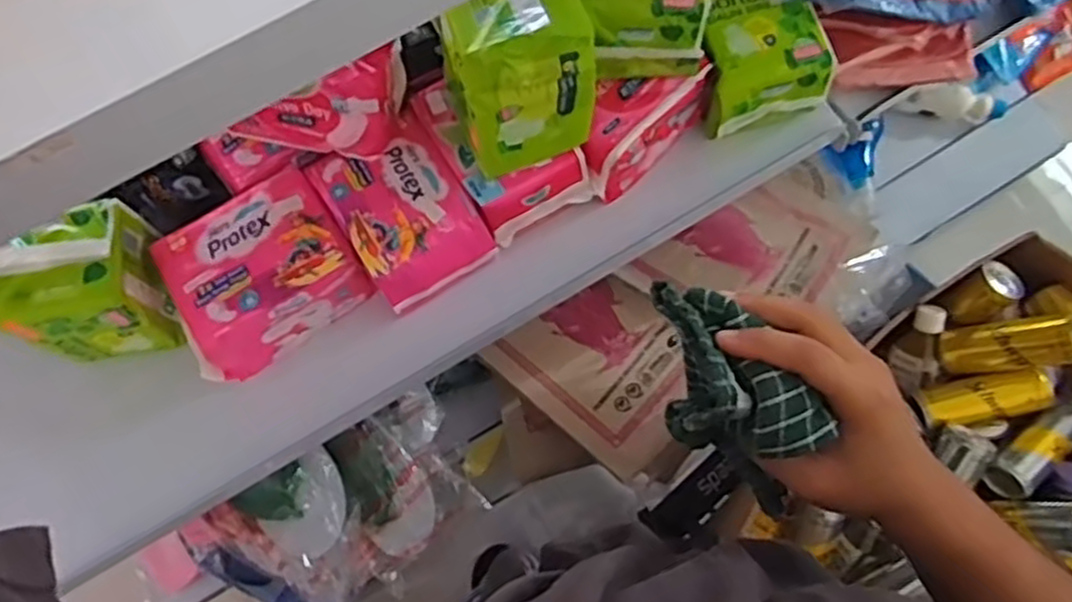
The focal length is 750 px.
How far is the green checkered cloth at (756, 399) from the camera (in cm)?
38.5
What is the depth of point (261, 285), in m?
0.539
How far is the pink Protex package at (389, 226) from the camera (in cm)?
57.5
